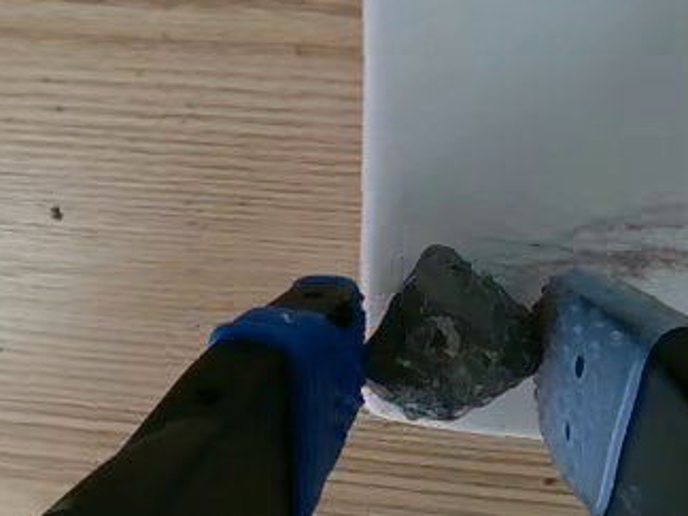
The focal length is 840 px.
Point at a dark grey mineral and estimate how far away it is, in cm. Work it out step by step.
Position in the image: (436, 325)
Edges: (388, 306), (510, 388)
Size in pixels = sqrt((510 - 388)^2 + (388 - 306)^2) = 147 px
True size ≈ 2.3 cm
Distance = focal length * true size / size in pixels = 840 * 2.3 / 147 = 13.1 cm
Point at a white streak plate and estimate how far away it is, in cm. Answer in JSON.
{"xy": [627, 60], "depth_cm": 10.3}
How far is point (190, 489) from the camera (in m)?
0.084
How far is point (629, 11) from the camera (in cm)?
10.0
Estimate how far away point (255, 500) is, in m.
0.103
